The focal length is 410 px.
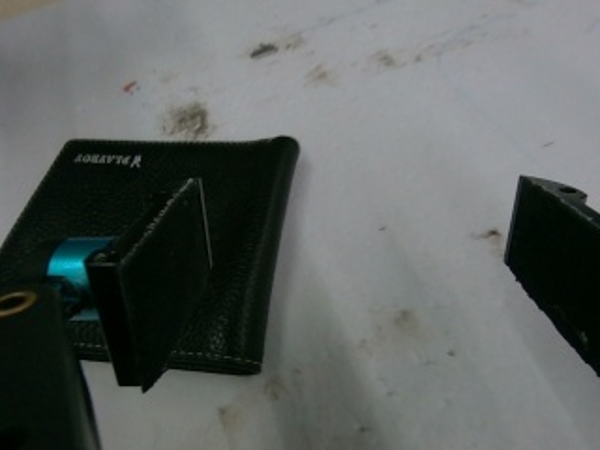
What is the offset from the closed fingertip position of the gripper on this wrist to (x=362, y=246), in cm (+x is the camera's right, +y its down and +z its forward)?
(0.9, 0.2, 5.0)

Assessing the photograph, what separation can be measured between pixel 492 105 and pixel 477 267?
0.298ft

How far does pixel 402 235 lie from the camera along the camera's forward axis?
16.2cm

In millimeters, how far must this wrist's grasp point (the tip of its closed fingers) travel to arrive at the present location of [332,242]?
53

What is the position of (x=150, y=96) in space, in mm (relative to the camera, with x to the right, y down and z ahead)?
(-83, -72, 233)

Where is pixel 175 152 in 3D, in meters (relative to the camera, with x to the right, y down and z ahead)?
(-0.055, -0.032, 0.185)

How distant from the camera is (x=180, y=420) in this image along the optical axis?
13.6 cm

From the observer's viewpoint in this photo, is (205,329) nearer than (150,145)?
Yes

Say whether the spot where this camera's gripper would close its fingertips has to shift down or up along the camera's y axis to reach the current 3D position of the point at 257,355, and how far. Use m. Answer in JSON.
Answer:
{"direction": "down", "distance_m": 0.036}

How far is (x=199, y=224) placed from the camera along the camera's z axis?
0.106m

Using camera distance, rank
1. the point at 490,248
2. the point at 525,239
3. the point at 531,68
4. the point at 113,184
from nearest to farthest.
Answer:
the point at 525,239 → the point at 490,248 → the point at 113,184 → the point at 531,68

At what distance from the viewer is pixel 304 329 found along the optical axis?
146 millimetres

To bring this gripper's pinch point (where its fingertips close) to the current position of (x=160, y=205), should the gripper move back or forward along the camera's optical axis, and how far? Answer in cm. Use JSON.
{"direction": "back", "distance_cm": 2.0}

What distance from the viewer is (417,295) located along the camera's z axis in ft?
0.483

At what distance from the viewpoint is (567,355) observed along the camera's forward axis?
12.8 centimetres

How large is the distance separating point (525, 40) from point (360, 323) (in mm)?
188

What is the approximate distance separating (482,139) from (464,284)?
0.075 meters

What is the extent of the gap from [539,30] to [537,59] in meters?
0.026

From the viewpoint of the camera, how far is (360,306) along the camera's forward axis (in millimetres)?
148

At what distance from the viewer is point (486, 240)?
0.508ft

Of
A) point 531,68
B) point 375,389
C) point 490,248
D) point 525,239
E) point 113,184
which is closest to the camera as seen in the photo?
point 525,239

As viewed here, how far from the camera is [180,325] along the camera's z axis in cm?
9.3

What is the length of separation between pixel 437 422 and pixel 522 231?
66 millimetres

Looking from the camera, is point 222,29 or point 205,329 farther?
point 222,29

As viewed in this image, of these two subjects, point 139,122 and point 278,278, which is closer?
point 278,278

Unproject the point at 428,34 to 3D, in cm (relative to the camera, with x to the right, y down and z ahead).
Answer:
(7.5, -11.0, 23.1)

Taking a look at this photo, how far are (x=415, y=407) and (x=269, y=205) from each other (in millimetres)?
88
